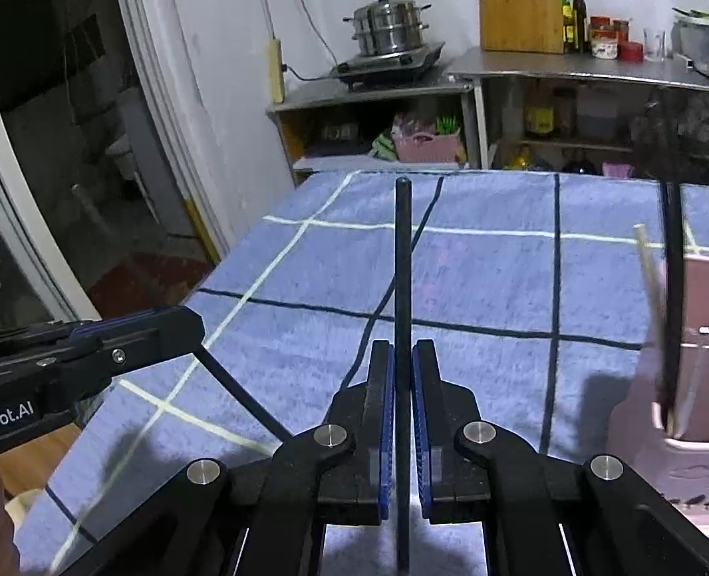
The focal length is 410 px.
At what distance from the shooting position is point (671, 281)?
0.366 ft

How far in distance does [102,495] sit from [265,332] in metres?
0.23

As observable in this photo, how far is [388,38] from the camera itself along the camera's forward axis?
1.17 metres

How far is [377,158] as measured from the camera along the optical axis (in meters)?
1.37

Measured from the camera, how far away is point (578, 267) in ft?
1.19

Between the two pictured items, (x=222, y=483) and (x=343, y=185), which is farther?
(x=343, y=185)

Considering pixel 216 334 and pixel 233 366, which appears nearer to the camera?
pixel 233 366

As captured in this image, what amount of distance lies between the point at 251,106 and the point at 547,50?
1.07 meters

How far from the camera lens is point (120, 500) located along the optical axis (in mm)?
276

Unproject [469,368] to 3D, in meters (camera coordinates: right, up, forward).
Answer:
(0.091, -0.065, 0.313)

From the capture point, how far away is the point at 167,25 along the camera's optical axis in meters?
0.95

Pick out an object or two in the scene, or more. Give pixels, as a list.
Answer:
- black chopstick [402, 271]

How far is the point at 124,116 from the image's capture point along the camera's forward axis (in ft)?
5.44

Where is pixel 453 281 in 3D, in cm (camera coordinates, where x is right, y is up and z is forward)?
(9.7, 0.6, 39.5)

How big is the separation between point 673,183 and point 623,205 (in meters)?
0.39

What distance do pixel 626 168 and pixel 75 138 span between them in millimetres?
3651

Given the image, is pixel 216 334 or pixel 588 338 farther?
pixel 216 334

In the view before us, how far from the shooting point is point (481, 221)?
460mm
